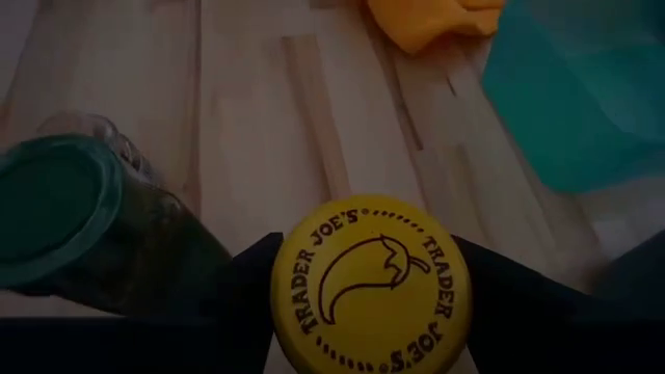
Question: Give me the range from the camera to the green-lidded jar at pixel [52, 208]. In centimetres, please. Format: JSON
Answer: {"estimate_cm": 8.9}

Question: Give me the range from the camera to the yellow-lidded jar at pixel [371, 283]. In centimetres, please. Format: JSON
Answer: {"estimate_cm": 7.6}

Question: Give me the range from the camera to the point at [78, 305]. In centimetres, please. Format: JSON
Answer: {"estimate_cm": 17.8}

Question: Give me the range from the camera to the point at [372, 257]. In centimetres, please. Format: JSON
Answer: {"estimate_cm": 7.8}

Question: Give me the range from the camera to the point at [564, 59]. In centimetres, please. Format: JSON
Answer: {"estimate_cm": 17.6}

